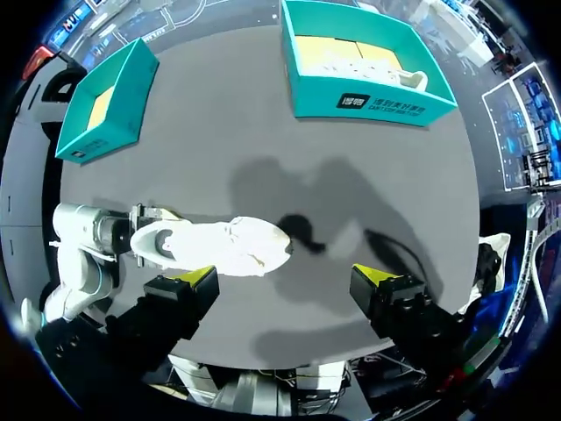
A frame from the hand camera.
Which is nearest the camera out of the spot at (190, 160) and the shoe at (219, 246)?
The shoe at (219, 246) is closer to the camera.

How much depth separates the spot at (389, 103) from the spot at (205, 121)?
7.6 cm behind.

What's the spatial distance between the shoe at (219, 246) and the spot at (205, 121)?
27.4 cm or so.

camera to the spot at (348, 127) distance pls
It's about 36.7 cm away.

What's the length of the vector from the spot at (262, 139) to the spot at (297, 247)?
Best guess: 22.7 cm.

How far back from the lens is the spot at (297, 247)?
Roughly 35.4 cm from the viewpoint.

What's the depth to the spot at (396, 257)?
It's 35.6 cm away.

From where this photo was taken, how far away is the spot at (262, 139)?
I'd estimate 36.3 cm.

